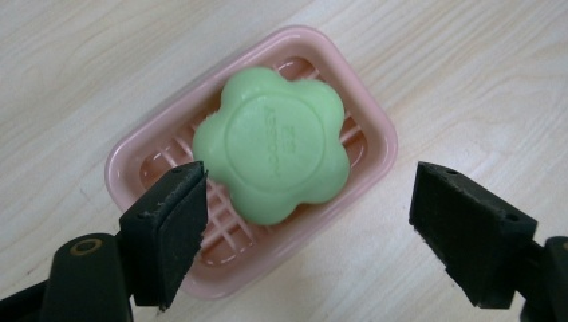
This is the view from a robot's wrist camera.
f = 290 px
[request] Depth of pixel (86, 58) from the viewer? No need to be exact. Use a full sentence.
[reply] Looking through the camera, pixel (86, 58) is about 16 cm away.
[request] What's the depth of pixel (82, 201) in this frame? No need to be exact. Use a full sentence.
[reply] The estimated depth of pixel (82, 201) from the camera is 16 cm.
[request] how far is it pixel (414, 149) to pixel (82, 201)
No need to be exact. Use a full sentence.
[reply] Between pixel (414, 149) and pixel (82, 201), the distance is 19 cm.
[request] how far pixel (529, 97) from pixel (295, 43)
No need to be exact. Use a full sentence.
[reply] The actual distance between pixel (529, 97) and pixel (295, 43) is close to 15 cm.
